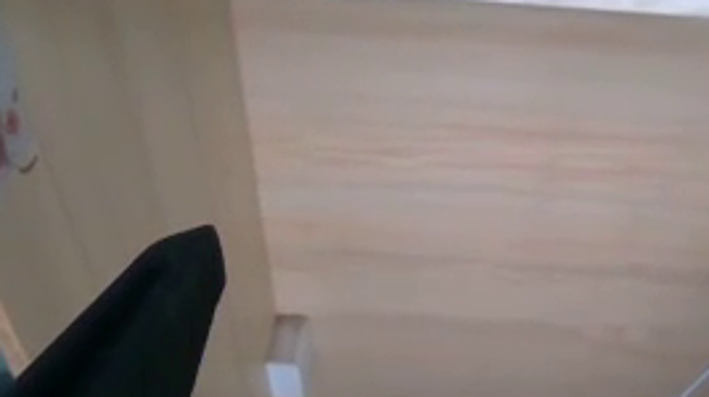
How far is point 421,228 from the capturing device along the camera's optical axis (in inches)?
40.82

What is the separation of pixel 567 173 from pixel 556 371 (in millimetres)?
346

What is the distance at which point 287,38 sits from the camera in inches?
35.21

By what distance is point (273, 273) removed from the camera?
1.102 metres

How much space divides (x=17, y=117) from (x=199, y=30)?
0.325 m

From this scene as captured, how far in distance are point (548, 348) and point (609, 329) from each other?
8.6 centimetres

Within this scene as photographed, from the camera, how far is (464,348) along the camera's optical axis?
1163 millimetres

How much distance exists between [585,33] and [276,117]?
0.325 metres

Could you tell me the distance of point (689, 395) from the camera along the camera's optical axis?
1175mm

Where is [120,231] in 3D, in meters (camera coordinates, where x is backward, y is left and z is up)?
(-0.614, 0.148, -0.023)

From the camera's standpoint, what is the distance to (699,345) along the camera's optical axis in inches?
44.14

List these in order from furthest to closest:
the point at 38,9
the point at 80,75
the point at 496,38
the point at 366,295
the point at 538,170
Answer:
the point at 366,295, the point at 538,170, the point at 496,38, the point at 80,75, the point at 38,9

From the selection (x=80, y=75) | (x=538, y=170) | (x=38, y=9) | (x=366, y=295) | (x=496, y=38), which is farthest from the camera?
(x=366, y=295)

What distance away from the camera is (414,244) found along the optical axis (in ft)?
3.458

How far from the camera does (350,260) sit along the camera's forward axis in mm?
1079

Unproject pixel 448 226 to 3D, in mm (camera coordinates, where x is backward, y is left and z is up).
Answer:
(-1030, -111, -32)

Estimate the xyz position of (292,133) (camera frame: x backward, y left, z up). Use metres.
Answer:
(-0.964, 0.059, 0.066)

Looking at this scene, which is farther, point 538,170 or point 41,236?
point 538,170

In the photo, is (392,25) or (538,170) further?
(538,170)

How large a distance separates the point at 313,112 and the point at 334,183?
9.3 centimetres

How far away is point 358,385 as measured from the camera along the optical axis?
1.231 metres

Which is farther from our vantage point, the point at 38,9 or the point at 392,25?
the point at 392,25
